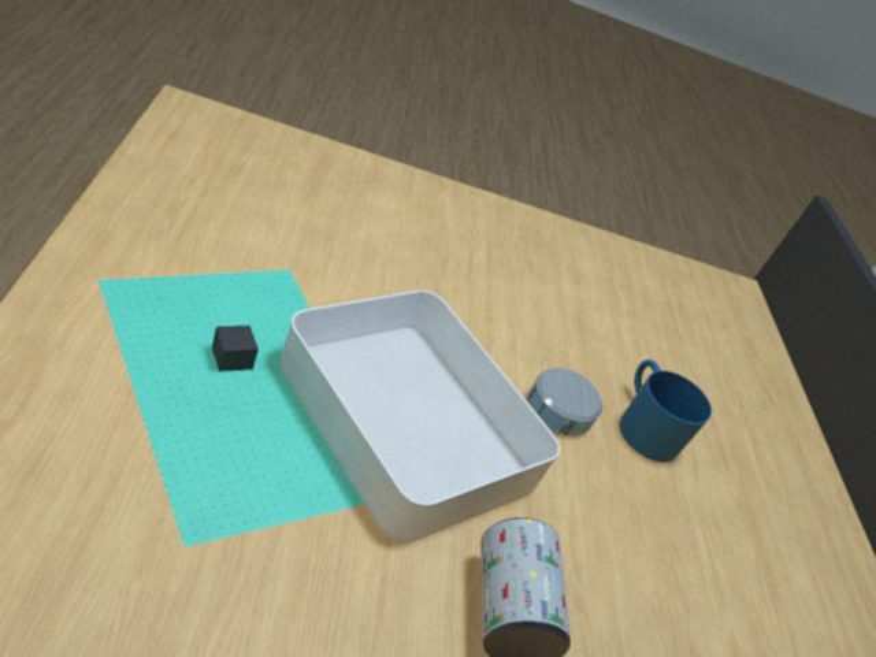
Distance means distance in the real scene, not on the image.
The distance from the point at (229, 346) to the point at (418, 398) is 21.6 centimeters.
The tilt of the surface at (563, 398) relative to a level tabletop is 0°.
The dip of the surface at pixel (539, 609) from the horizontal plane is 5°.
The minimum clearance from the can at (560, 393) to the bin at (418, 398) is 5.6 centimeters.
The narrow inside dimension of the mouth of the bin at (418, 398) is 19.7 centimeters.
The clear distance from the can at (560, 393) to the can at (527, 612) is 19.0 centimeters.
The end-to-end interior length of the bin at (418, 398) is 25.8 centimeters.
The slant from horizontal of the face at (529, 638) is 90°.
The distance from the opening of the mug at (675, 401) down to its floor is 6.7 centimeters.
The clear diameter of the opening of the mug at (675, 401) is 8.1 centimeters.
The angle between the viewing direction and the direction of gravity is 52°.
